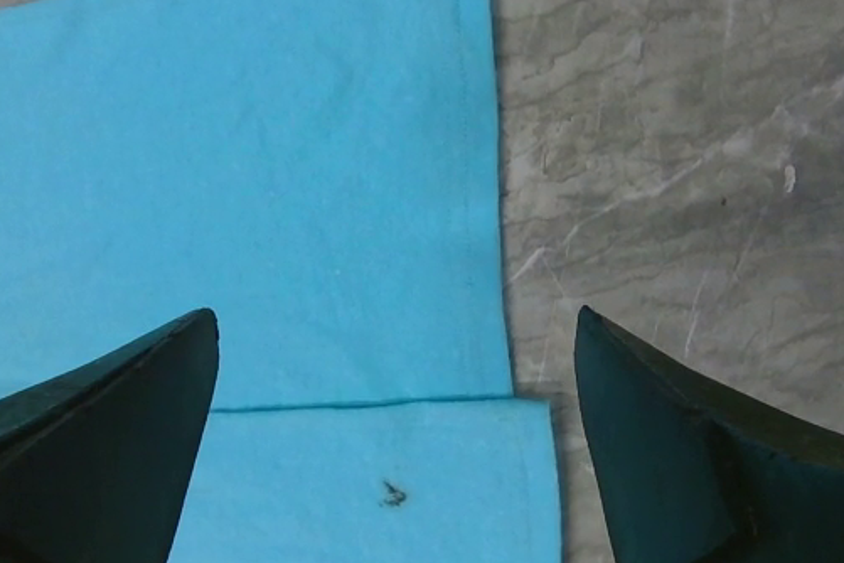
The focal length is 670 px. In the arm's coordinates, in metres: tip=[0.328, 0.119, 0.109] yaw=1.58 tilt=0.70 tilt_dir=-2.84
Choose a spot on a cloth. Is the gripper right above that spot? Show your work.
Cloth: at (381, 528)
Spot straight below the gripper: (468, 241)
Gap right in the image ≈ -0.035 m
Gap up in the image ≈ -0.125 m
Image right, in the arm's axes = (cos(yaw), sin(yaw)) = (cos(1.58), sin(1.58)) = (-0.009, 1.000)
Image up, in the arm's axes = (-sin(yaw), cos(yaw)) = (-1.000, -0.009)
Move = gap right * image right + gap up * image up = -0.035 * (-0.009, 1.000) + (-0.125) * (-1.000, -0.009) = (0.125, -0.034) m
New position = tip + move = (0.328, 0.119) + (0.125, -0.034) = (0.453, 0.085) m
Length of the move = sqrt(0.125^2 + (-0.034)^2) = 0.130 m
Lined up (within 0.02 m)? 0.130 >= 0.02, so no
